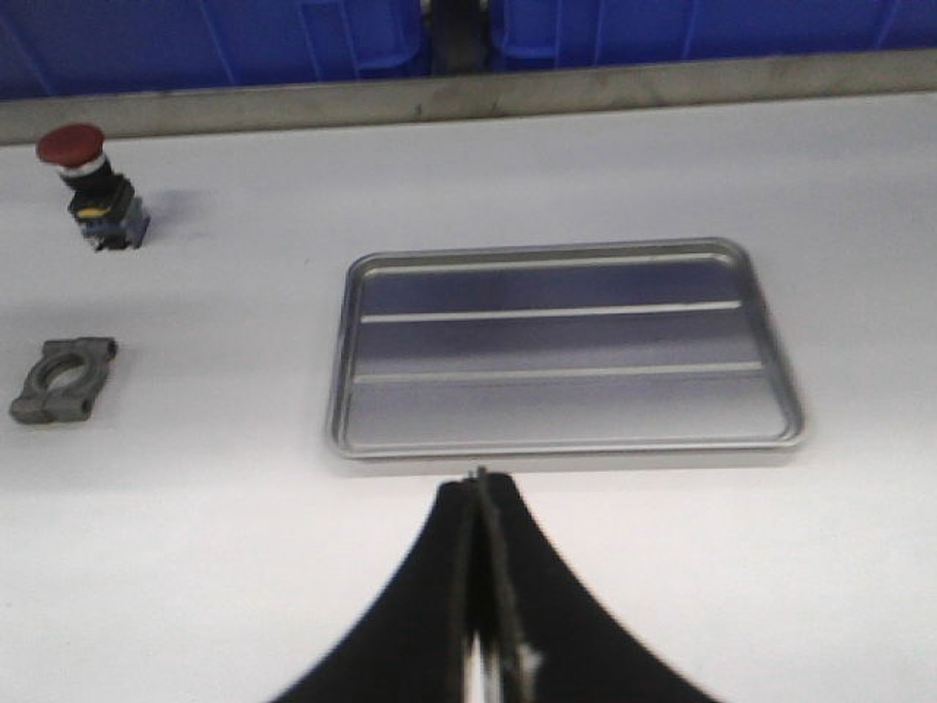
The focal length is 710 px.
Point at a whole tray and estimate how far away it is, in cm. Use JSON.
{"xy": [564, 353], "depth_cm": 38.1}
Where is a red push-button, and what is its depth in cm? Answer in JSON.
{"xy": [88, 182], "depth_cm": 42.6}
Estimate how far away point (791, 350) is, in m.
0.37
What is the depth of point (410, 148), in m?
0.51
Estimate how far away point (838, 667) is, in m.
0.28
